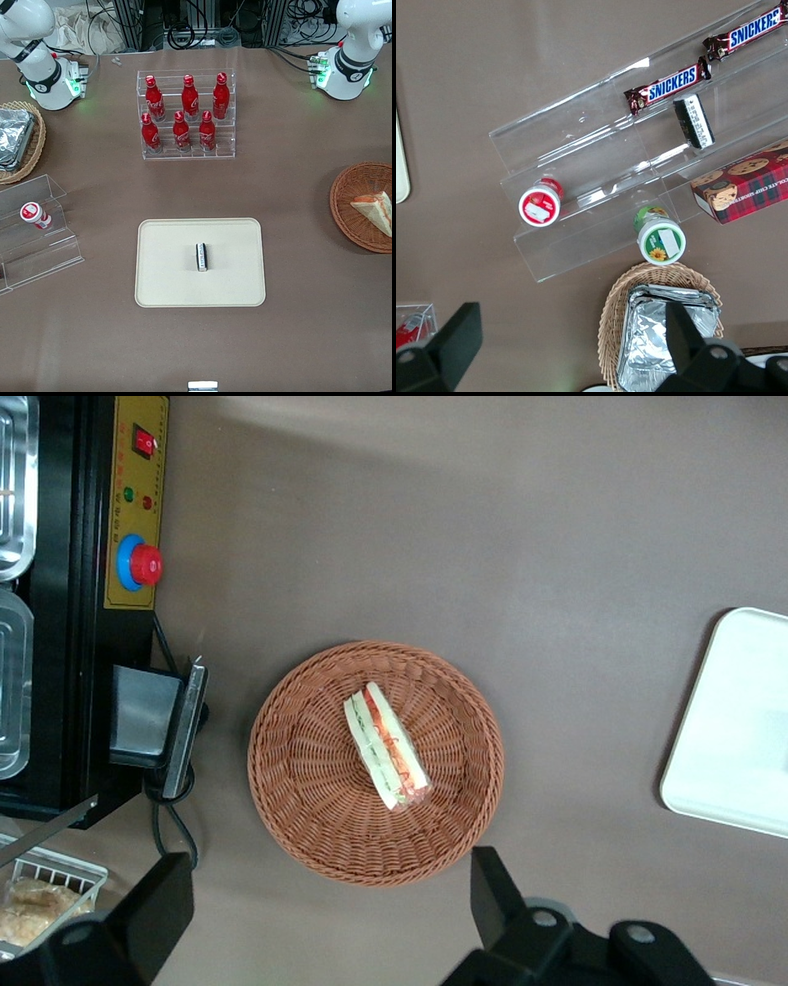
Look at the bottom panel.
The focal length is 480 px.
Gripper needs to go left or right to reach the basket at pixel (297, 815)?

left

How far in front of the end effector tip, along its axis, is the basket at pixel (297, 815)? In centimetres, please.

39.9

